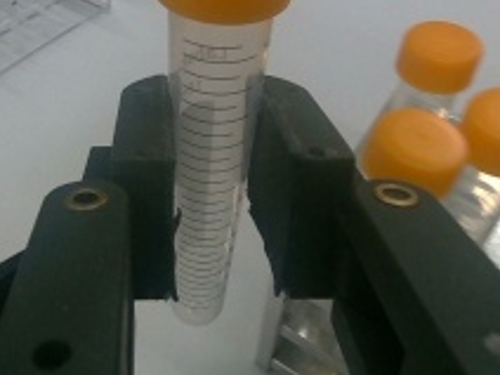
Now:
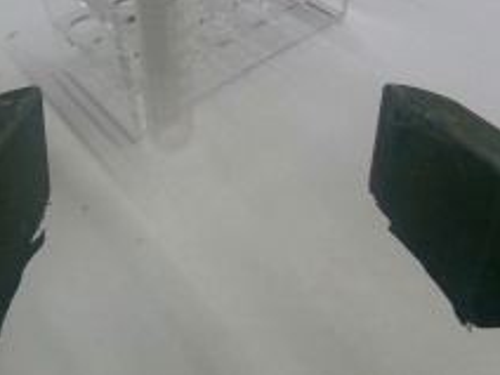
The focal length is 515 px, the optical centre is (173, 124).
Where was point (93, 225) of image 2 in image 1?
out of view
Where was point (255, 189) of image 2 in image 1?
[34, 140]
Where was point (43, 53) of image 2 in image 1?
out of view
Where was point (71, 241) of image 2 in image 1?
out of view
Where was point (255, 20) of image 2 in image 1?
[29, 13]
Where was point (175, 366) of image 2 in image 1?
out of view
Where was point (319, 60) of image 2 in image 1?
[89, 41]
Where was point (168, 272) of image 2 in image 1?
out of view
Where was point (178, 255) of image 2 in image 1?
out of view
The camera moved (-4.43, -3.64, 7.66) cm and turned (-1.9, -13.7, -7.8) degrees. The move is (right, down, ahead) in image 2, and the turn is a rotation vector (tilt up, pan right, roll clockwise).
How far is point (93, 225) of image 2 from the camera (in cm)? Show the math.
Match in image 1: out of view, so can't triangulate
Depth by eye ~ 22.5 cm
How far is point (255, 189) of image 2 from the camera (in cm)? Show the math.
Match in image 1: (34, 140)
Lens distortion: small
Corrected for the turn = (34, 140) rotated by (1.9, 13.7, 7.8) degrees = (160, 112)
Disparity in x = 160 - 255 = -95 px
Pixels from centre = 160 - 173 = -13 px
Depth = (focal length * move right - pixels from centre * move ahead) / disparity = (515 * (-4.43) - (-13) * 7.66) / (-95) = (-2281.45 - (-99.58)) / (-95) = -2181.87 / (-95) = 23.0 cm
